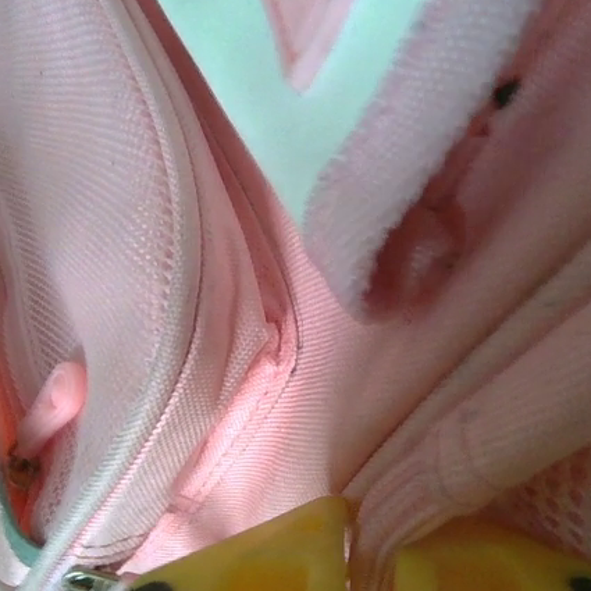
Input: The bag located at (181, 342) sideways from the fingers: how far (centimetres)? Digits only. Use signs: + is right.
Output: -3.3
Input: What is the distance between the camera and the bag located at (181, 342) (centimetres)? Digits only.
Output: 9.6
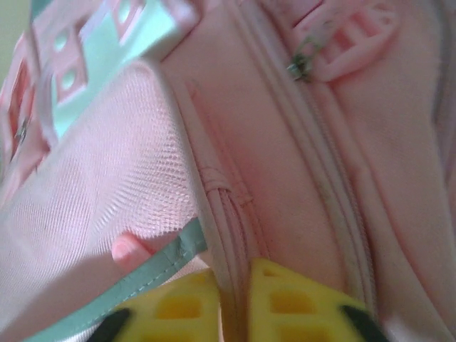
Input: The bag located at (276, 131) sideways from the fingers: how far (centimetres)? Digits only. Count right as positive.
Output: 1.7
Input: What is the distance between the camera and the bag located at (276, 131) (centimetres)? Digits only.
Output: 11.0
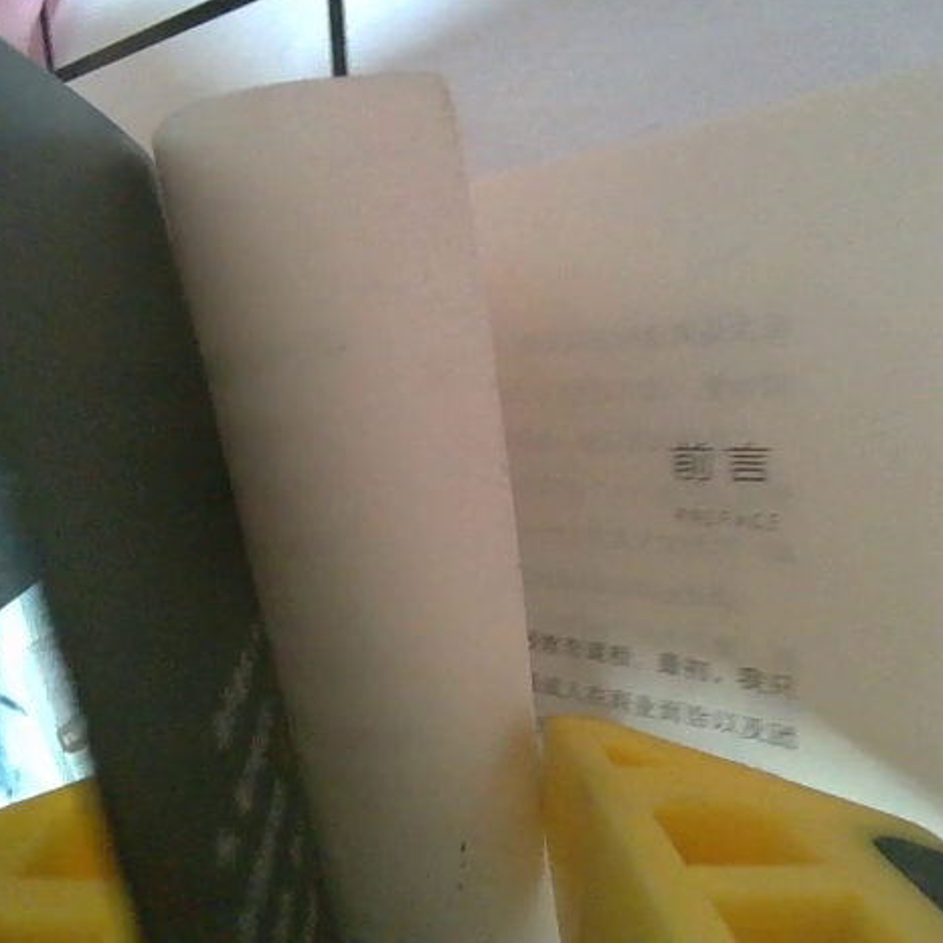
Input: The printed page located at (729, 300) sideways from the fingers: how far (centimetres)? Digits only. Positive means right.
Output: 4.5
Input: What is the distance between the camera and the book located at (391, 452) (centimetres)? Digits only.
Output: 7.1
